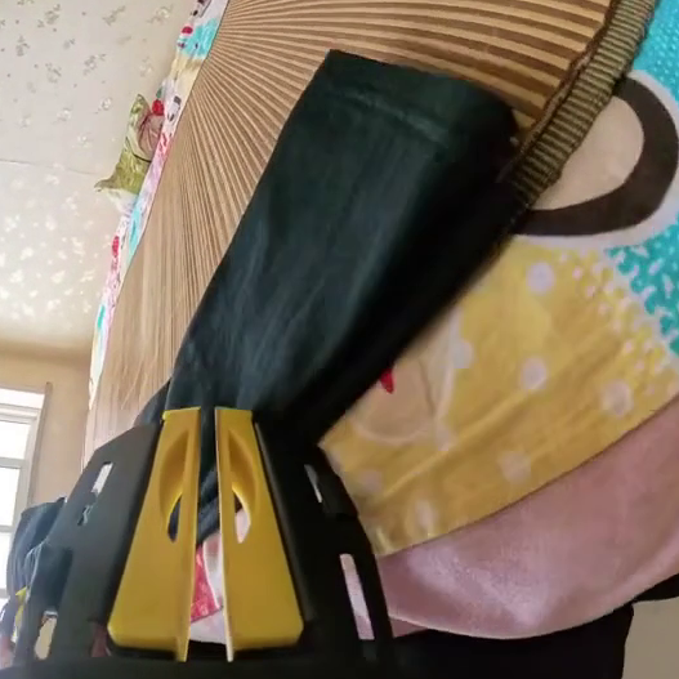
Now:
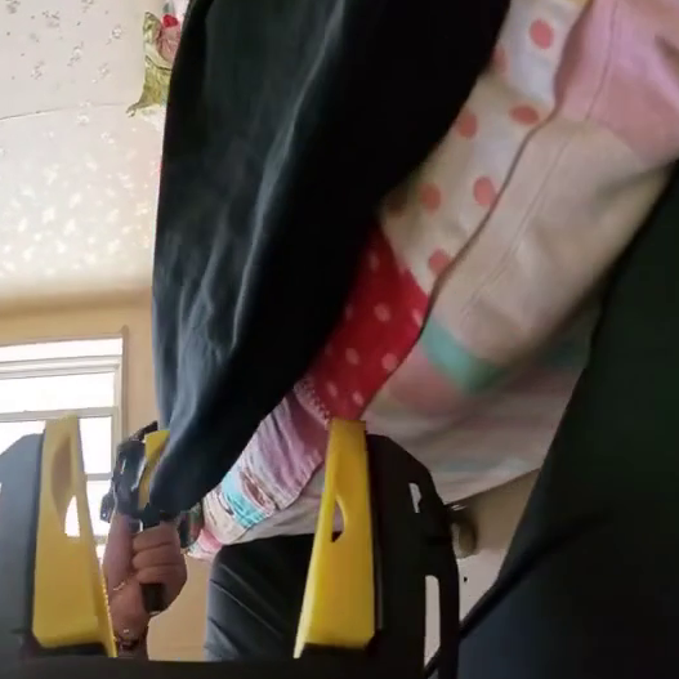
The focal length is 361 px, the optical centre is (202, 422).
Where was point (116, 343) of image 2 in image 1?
[38, 397]
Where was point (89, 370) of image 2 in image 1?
[7, 418]
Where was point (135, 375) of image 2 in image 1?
[50, 432]
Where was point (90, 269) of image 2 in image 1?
[26, 321]
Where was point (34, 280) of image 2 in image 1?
out of view
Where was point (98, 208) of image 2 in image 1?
[47, 266]
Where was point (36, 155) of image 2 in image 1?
[1, 202]
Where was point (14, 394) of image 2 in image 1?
out of view
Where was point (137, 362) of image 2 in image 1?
[54, 420]
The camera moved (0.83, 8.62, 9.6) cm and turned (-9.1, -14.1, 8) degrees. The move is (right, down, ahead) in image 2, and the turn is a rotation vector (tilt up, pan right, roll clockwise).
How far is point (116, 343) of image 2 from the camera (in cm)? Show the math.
Same point in image 1: (38, 397)
Lens distortion: too large to triangulate
Depth ~ 205.9 cm
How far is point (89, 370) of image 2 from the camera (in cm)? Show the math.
Same point in image 1: (7, 418)
Lens distortion: too large to triangulate
Depth ~ 215.7 cm
